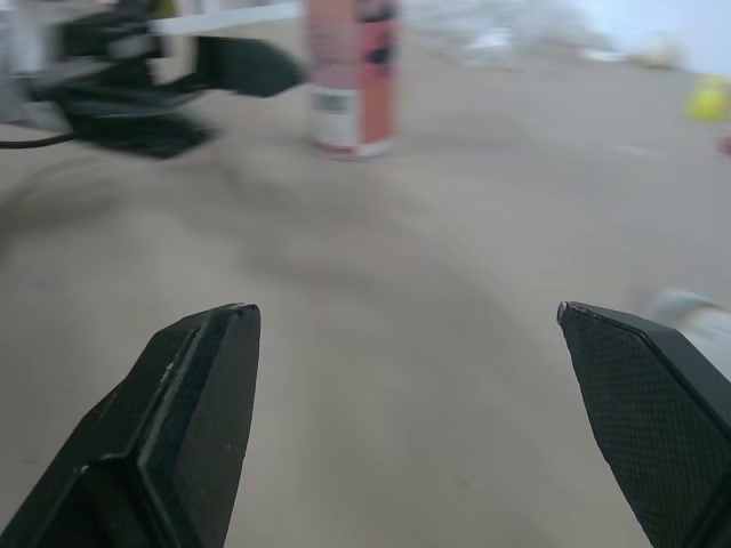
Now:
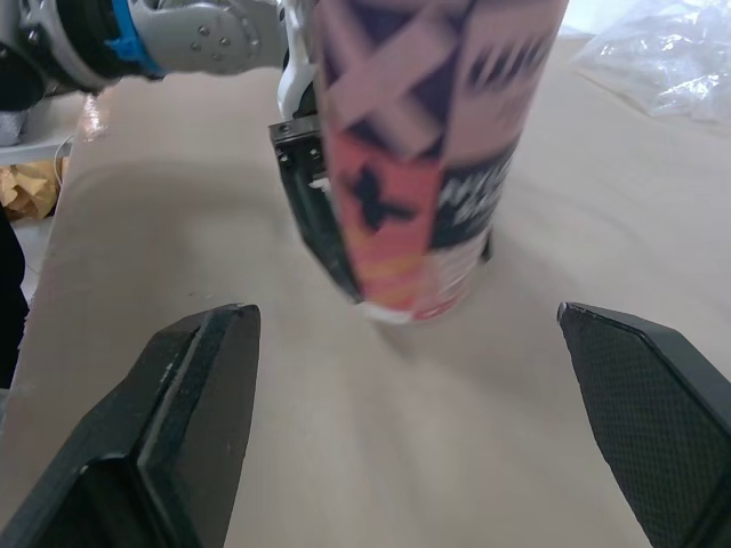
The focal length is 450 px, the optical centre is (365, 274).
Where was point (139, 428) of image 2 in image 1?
on the gripper
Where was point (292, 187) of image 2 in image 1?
moved
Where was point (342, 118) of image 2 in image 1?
moved
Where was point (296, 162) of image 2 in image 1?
moved
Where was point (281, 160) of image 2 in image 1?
moved
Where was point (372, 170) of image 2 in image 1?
moved
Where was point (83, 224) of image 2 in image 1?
out of view
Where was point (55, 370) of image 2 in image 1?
out of view
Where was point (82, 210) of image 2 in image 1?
out of view
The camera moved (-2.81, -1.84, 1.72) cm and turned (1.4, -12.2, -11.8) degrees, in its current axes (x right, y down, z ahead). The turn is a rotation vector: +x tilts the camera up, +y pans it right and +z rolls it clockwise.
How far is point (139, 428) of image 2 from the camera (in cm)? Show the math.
In image 1: it moves with the camera, so can't triangulate
Estimated depth ≈ 5.7 cm
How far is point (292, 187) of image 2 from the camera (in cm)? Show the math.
In image 1: it moved, so can't triangulate
Estimated depth ≈ 19.7 cm
